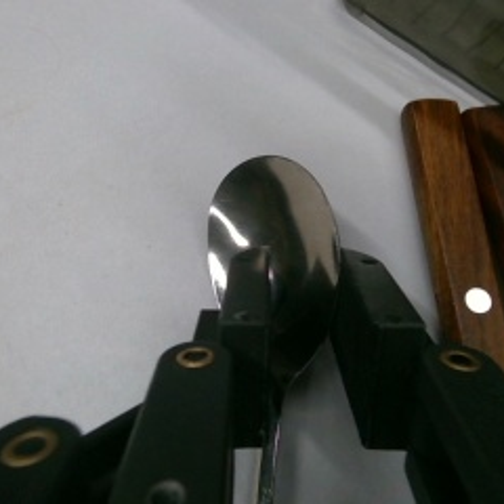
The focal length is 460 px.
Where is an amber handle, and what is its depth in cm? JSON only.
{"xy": [473, 309], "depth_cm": 10.6}
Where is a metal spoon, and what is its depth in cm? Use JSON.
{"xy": [269, 208], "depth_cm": 9.4}
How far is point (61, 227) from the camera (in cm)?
12.3
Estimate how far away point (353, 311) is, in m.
0.081
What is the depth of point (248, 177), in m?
0.098
